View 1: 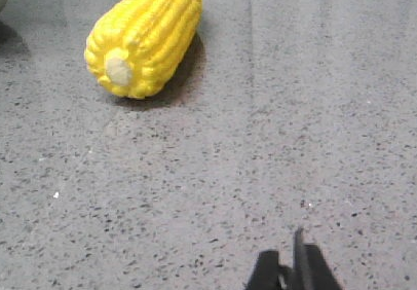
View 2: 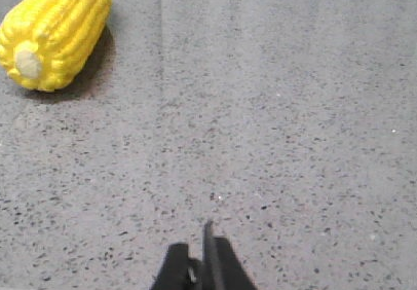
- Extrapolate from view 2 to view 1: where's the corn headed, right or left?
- Right
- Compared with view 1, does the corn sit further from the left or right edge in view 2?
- Right
